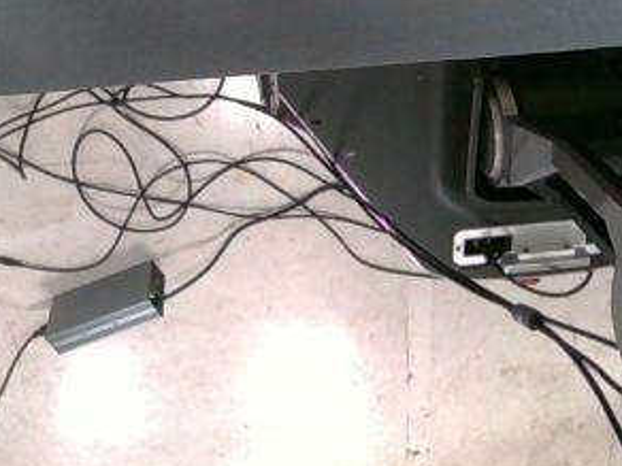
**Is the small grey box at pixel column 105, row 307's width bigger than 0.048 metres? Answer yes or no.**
yes

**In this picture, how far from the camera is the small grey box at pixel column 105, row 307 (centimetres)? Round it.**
Somewhere near 149 centimetres.

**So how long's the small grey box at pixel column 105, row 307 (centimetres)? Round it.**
Maybe 24 centimetres.

